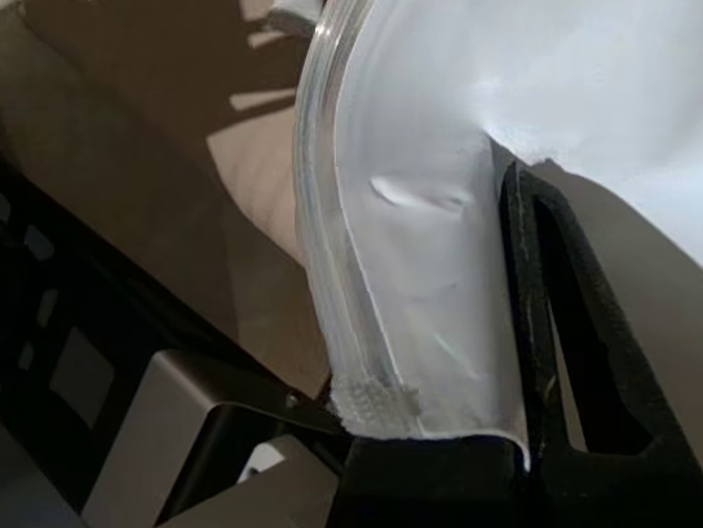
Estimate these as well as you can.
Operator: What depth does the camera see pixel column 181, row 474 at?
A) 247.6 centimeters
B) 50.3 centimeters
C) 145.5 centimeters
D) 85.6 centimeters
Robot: B
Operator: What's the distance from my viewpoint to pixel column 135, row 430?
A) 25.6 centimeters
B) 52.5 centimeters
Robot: B
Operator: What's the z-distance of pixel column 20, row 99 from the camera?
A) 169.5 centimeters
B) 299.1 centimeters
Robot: A
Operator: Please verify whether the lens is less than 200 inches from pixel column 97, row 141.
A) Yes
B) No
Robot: A
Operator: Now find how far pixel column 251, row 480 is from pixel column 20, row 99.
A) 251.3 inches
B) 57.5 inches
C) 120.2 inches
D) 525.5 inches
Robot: B
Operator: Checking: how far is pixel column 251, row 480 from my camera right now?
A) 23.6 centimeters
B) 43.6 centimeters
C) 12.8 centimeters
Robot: B
